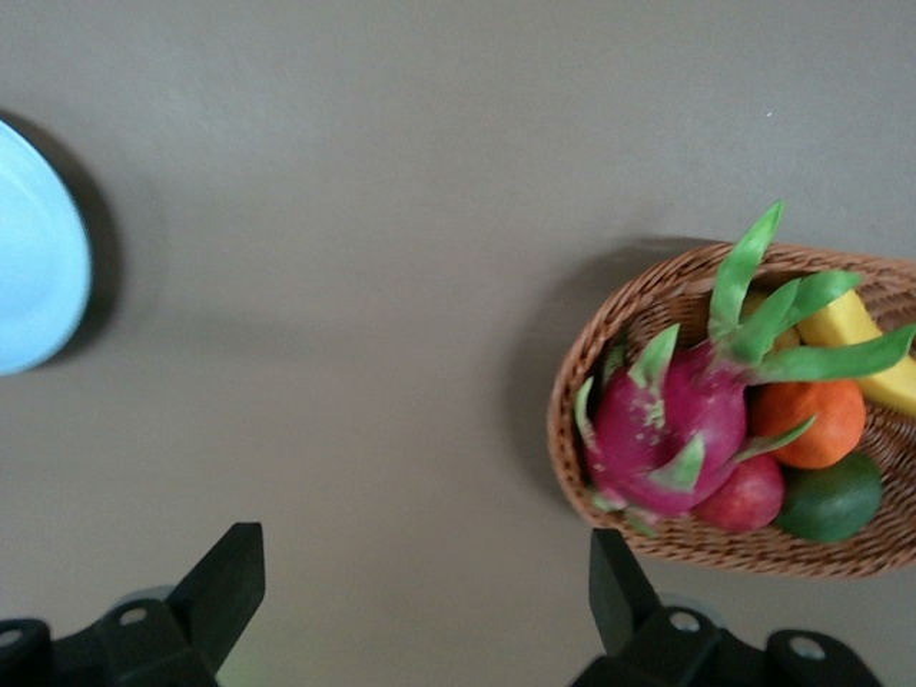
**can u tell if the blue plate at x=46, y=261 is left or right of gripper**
Left

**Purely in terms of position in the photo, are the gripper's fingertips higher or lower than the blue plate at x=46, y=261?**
Lower

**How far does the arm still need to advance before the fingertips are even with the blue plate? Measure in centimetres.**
Around 25.3 cm

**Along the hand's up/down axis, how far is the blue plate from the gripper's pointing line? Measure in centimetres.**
Up by 10.6 cm

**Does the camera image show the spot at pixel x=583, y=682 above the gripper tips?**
No

